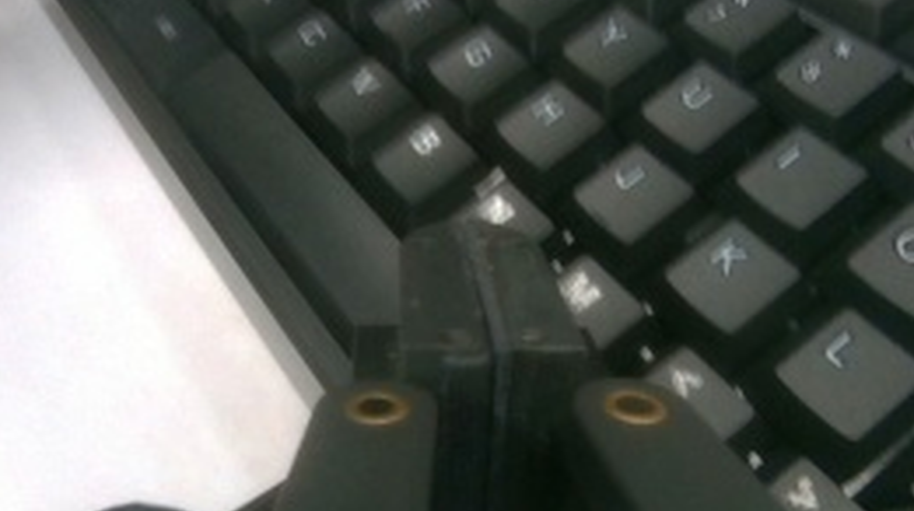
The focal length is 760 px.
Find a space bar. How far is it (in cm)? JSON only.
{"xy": [330, 239], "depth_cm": 12.6}
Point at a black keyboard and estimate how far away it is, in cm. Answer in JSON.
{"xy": [502, 15], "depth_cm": 14.2}
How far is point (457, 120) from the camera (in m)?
0.135
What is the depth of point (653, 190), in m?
0.115
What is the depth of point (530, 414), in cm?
7.4
